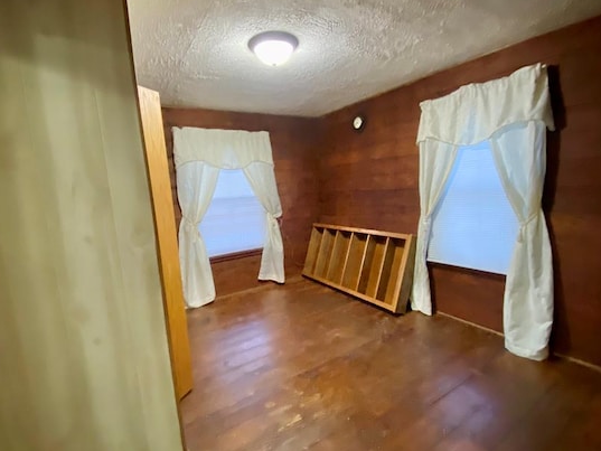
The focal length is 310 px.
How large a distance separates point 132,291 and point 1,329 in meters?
0.40

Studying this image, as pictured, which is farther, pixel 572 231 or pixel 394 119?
pixel 394 119

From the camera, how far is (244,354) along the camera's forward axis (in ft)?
7.64

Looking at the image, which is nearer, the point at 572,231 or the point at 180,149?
the point at 572,231

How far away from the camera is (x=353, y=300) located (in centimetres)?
327

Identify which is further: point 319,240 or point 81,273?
point 319,240

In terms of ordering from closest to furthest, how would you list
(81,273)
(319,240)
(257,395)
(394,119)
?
(81,273)
(257,395)
(394,119)
(319,240)

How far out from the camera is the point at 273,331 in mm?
2677

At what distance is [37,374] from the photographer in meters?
1.04

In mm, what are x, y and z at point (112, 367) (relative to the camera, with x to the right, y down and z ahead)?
(-748, 564, 1165)

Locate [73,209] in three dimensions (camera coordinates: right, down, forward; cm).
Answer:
(-80, -5, 104)

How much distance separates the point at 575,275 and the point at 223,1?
2.61 m

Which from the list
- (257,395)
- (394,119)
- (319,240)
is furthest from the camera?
(319,240)

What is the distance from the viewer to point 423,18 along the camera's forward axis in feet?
5.70

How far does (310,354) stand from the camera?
2294 mm

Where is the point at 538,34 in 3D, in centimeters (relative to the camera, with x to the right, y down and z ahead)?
(152, -122, 206)

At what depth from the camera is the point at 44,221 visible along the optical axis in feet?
3.29

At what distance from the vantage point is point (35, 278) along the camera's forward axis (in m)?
1.00

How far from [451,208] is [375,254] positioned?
0.98m

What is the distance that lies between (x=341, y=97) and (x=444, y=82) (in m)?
0.99

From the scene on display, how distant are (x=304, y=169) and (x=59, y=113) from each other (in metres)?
3.23

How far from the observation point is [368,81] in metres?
2.74

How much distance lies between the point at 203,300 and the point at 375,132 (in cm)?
259
